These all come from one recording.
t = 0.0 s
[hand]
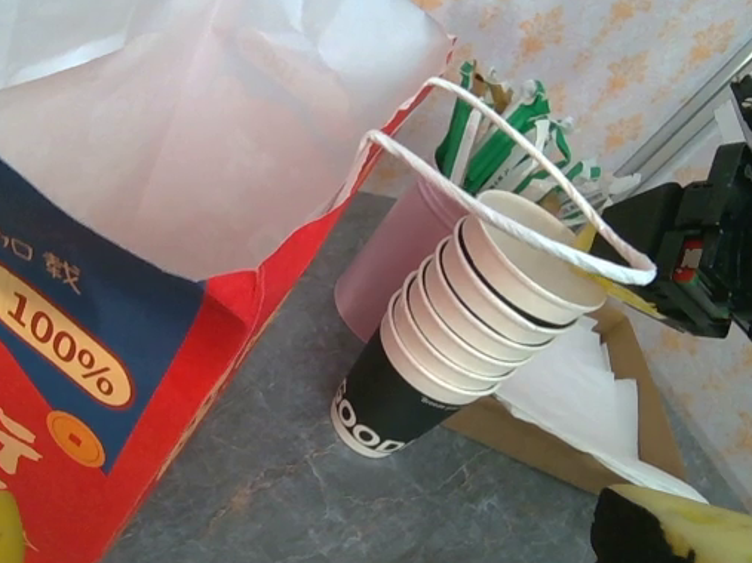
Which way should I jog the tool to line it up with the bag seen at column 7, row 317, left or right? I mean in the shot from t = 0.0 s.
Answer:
left
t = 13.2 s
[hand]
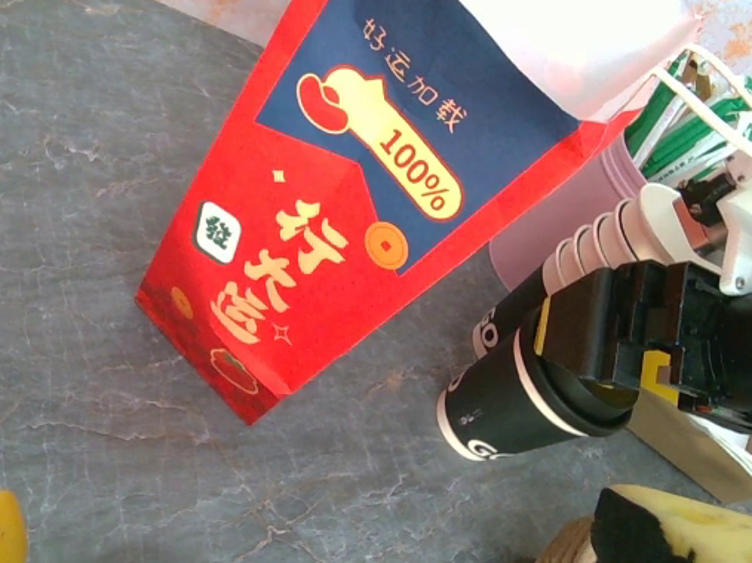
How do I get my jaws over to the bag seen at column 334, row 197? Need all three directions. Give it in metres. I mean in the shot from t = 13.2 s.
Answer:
0.012m to the right, then 0.006m up, then 0.167m forward
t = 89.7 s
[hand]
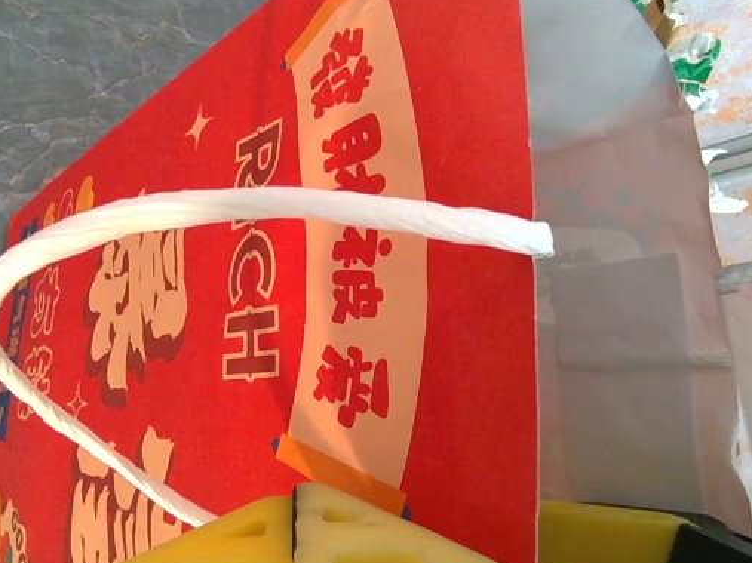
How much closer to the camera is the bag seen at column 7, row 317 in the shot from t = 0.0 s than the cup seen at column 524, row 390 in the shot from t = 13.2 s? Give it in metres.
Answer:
0.212m
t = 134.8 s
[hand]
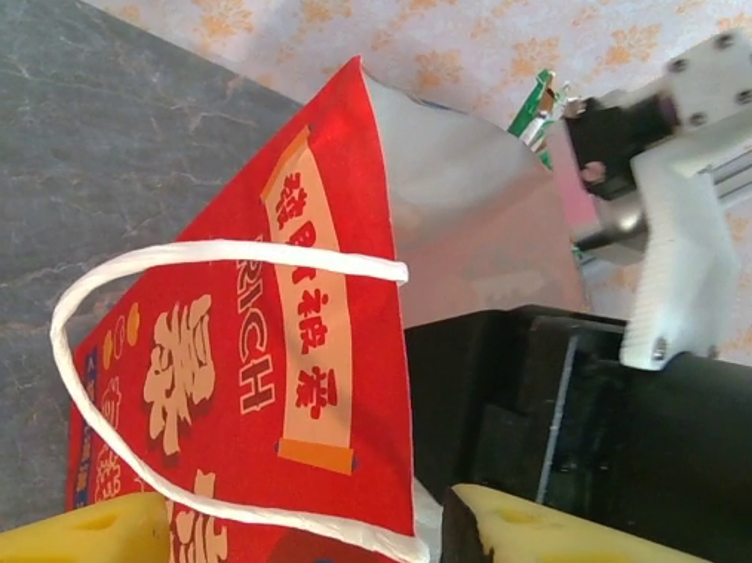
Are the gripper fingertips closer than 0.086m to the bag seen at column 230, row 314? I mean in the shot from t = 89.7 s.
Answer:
yes
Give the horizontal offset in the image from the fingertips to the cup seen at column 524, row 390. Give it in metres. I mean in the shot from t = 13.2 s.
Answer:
0.135m to the right
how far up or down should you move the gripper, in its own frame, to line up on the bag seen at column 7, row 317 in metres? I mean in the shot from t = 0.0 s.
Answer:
0.005m up
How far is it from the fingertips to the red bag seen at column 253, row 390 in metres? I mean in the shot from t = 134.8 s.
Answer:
0.087m
